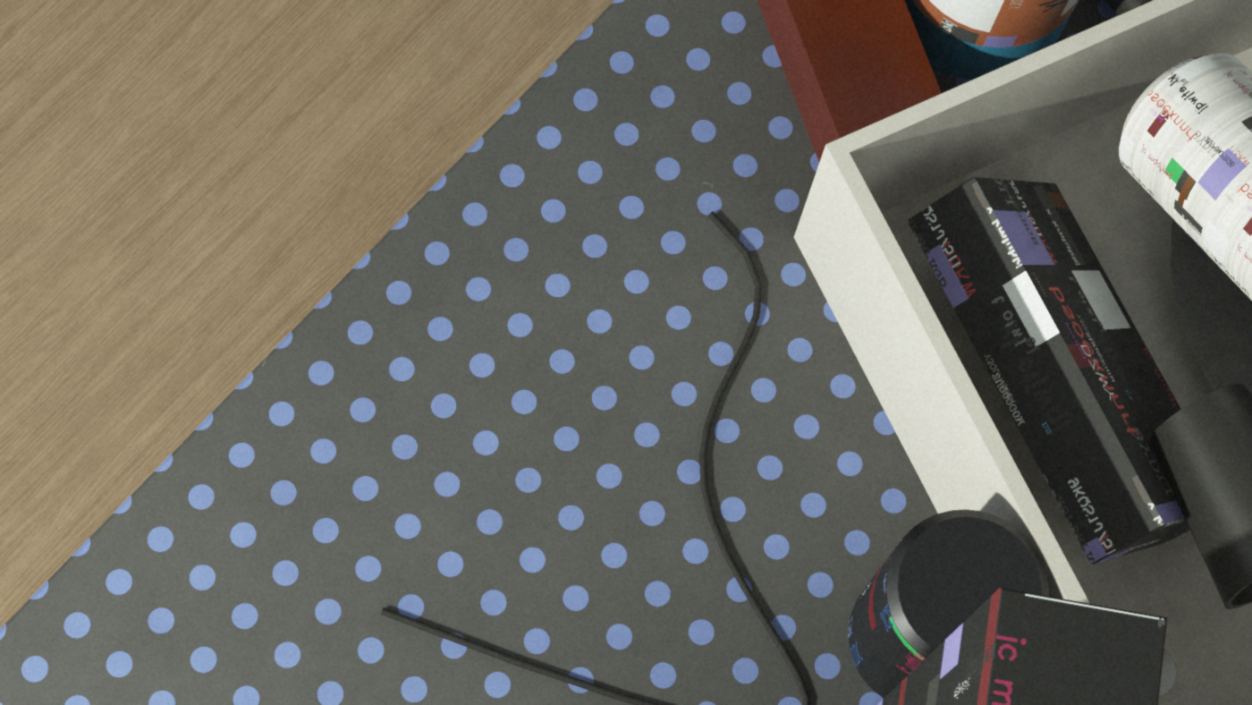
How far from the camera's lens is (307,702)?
1.05 metres

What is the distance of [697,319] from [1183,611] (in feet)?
0.84

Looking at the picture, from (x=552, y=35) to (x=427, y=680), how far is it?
114.6 cm

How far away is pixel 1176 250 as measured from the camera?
1.11 meters

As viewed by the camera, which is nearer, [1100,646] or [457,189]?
[1100,646]

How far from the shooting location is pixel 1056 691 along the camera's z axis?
2.499 feet

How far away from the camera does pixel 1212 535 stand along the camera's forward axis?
98.8 cm

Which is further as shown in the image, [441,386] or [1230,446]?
[441,386]

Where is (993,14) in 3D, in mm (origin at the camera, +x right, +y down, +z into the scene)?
(166, -153, 1079)

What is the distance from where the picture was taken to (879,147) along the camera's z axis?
1022mm

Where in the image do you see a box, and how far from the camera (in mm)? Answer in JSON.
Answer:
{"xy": [1059, 356], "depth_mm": 1012}

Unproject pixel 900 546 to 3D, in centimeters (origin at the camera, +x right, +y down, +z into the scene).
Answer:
(11.1, 7.8, 96.3)

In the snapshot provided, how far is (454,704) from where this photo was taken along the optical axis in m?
1.05

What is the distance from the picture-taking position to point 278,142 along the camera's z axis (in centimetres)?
208.1

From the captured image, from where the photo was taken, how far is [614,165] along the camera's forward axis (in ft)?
3.71

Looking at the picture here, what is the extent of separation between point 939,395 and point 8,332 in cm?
120.8

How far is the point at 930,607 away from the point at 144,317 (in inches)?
47.59

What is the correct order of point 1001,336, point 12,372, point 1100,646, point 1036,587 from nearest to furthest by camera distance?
point 1100,646, point 1036,587, point 1001,336, point 12,372
